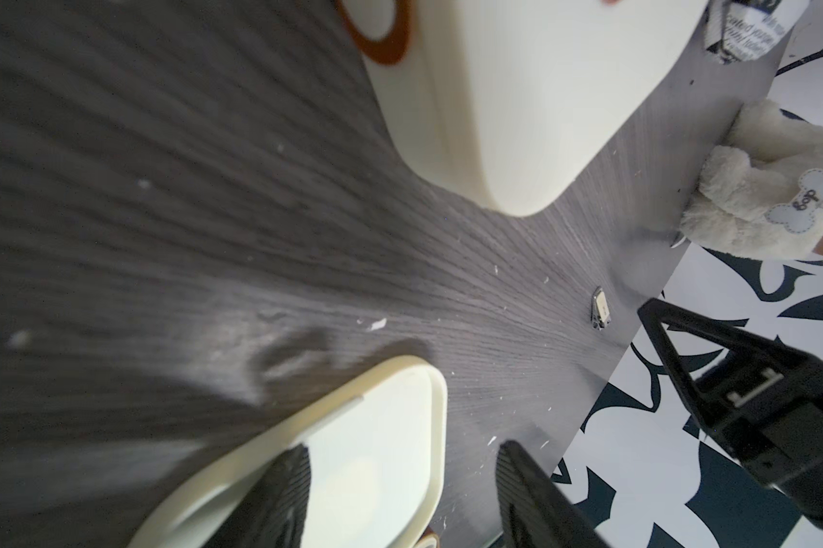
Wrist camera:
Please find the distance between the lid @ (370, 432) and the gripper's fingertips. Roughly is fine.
2 cm in a straight line.
